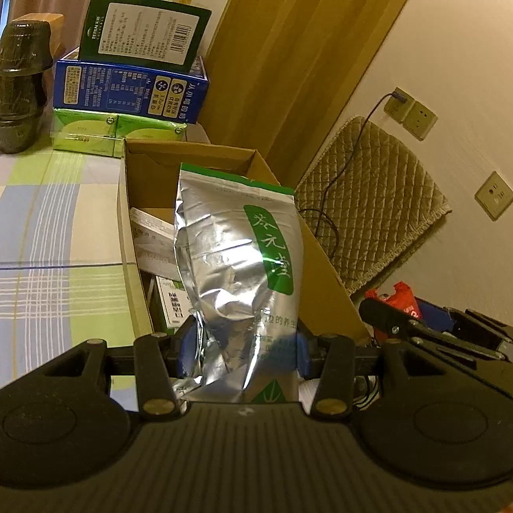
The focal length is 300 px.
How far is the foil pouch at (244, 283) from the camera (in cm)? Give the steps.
Real size ≈ 5.6 cm
Endpoints: (183, 282), (300, 285)
Size in the image = sqrt((300 - 183)^2 + (285 - 282)^2) = 117 px
Depth = focal length * real size / size in the image = 300 * 5.6 / 117 = 14.4 cm
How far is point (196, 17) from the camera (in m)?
0.35
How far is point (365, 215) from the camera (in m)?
0.76
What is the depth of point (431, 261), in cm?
66.9
